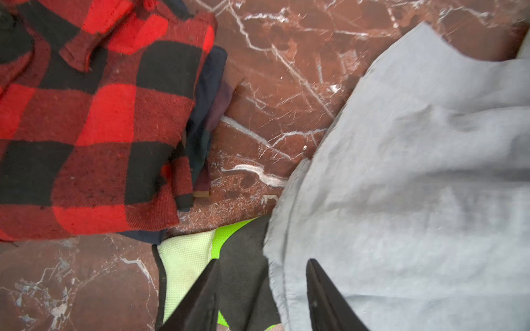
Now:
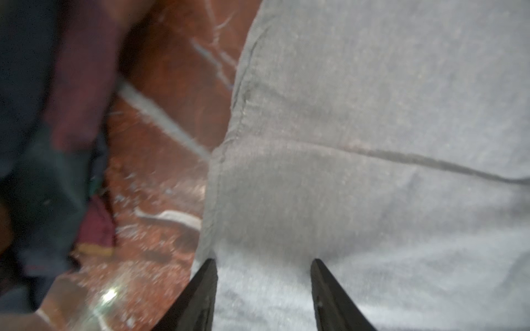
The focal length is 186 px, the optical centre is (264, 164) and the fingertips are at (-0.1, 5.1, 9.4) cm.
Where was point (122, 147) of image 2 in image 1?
[217, 139]
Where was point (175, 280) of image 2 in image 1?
[242, 208]
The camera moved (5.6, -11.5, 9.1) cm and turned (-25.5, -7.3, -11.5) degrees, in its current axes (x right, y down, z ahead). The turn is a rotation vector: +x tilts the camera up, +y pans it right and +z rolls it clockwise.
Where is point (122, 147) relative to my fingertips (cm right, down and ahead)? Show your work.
In image 1: (217, 139)
Lens distortion: small
Corrected for the turn = (217, 139) rotated by (25.5, 7.3, 11.5) degrees = (251, 36)
Disparity in x = 251 − 122 = 129 px
Pixels from centre = 251 − 264 = -13 px
Depth = (focal length × move right − pixels from centre × move ahead) / disparity = (186 × 5.6 − (-13) × 9.1) / 129 = (1041.6 − (-118.3)) / 129 = 1159.9 / 129 = 9.0 cm
Right of the camera = (x − centre x) × depth / focal length = (122 − 264) × 9.0 / 186 = -6.9 cm
Down from the camera = (y − centre y) × depth / focal length = (147 − 164) × 9.0 / 186 = -0.8 cm
From the fingertips = (right, down, depth) − fingertips = (-6.9, -0.8, 9.0) − (-0.1, 5.1, 9.4) = (-6.8, -5.9, -0.4) cm
If I closed now, would that point be between the fingertips? no
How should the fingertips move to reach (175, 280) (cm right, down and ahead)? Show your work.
In image 1: (242, 208)
Lens distortion: small
Corrected for the turn = (242, 208) rotated by (25.5, 7.3, 11.5) degrees = (266, 121)
Disparity in y = 121 − 280 = -159 px
Pixels from centre = 121 − 164 = -43 px
Depth = (focal length × move down − pixels from centre × move ahead) / disparity = (186 × (-11.5) − (-43) × 9.1) / (-159) = (-2139 − (-391.3)) / (-159) = -1747.7 / (-159) = 11.0 cm
Right of the camera ≈ -5.2 cm
Down from the camera ≈ 6.4 cm
From the fingertips = (right, down, depth) − fingertips = (-5.2, 6.4, 11.0) − (-0.1, 5.1, 9.4) = (-5.1, 1.3, 1.6) cm
If I closed now, would that point be between the fingertips? no
